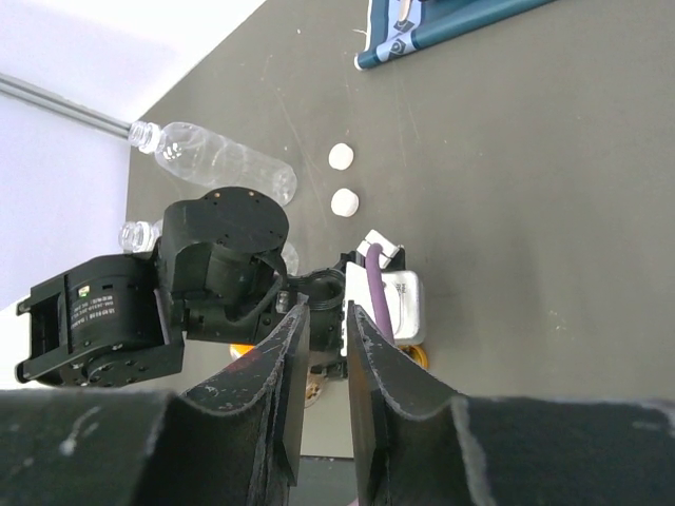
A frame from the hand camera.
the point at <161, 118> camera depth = 881 mm.
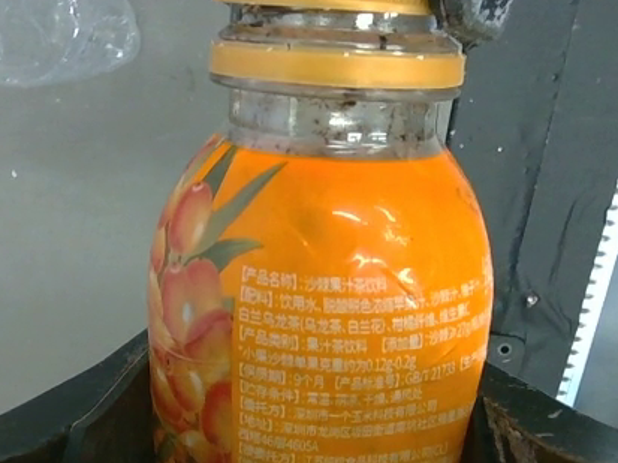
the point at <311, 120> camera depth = 81 mm.
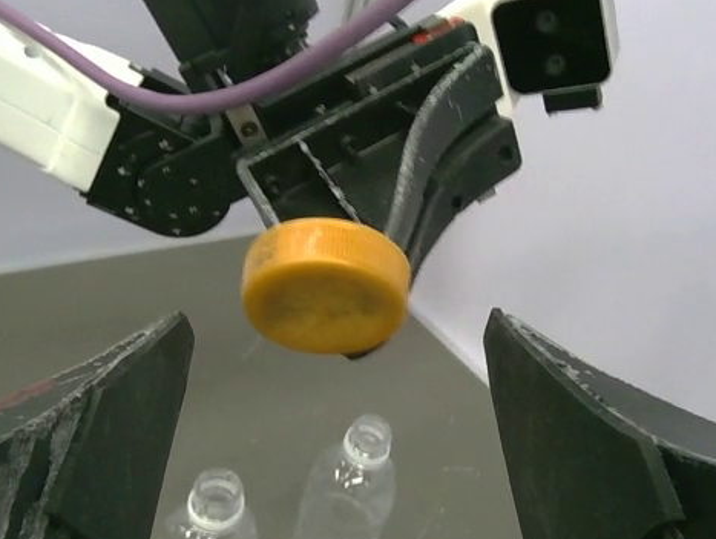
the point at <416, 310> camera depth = 909 mm.
